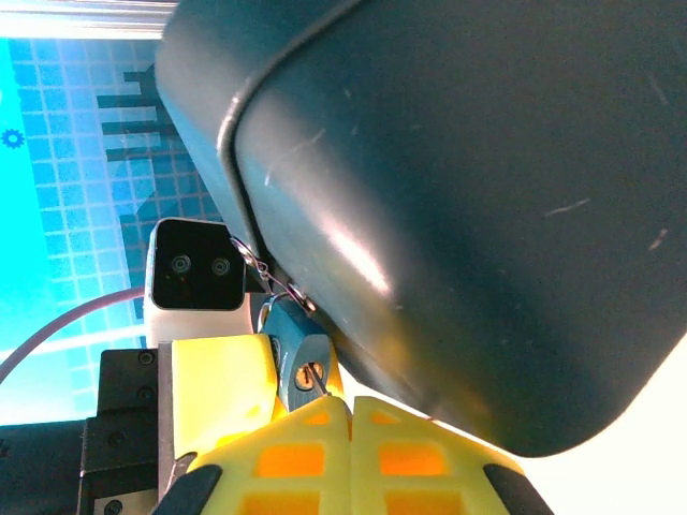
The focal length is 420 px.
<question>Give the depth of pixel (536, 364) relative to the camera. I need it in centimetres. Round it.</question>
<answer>7 cm.</answer>
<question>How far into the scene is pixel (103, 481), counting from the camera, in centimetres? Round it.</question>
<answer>15 cm.</answer>
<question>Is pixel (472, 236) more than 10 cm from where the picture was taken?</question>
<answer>Nope.</answer>
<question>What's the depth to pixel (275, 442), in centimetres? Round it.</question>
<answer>7 cm.</answer>
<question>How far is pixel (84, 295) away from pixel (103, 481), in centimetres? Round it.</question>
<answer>61 cm.</answer>
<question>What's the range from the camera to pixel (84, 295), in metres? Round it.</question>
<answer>0.67 m.</answer>
